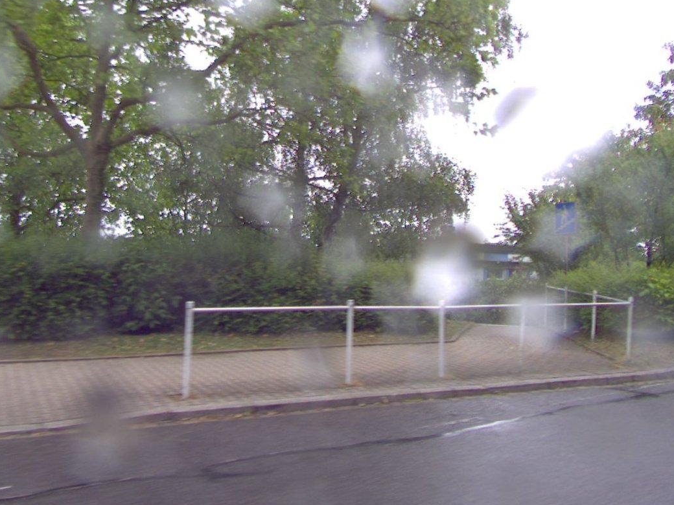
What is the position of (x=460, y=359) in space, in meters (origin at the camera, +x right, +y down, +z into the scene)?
(1.78, 1.51, 9.90)

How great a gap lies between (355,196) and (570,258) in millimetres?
5954

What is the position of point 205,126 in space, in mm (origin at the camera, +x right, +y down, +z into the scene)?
(-3409, -3149, 16215)

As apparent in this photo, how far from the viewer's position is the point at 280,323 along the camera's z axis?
38.5ft

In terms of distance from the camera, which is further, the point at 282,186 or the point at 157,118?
the point at 282,186

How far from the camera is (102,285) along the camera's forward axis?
1054 cm

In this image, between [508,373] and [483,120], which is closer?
[508,373]

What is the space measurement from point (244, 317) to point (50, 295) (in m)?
3.50

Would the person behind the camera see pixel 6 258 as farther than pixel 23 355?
Yes

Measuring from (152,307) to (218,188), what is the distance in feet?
27.9

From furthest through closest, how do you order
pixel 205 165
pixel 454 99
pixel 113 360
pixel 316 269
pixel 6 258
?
pixel 205 165 → pixel 316 269 → pixel 454 99 → pixel 6 258 → pixel 113 360

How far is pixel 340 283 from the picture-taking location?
1213cm

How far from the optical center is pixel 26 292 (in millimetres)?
9690

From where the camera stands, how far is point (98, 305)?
35.2 ft

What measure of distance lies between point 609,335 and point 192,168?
10.5 metres

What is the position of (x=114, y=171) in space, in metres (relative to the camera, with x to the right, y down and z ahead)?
(-8.05, -2.83, 22.14)

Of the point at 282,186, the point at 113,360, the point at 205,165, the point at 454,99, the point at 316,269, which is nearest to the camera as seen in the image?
the point at 113,360

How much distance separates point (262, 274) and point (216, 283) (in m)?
0.87

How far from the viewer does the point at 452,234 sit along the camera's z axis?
38201 mm

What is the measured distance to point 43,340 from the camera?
9.85 metres

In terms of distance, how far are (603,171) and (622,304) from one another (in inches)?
106

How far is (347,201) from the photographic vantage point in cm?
1831

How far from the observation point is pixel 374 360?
9496 mm
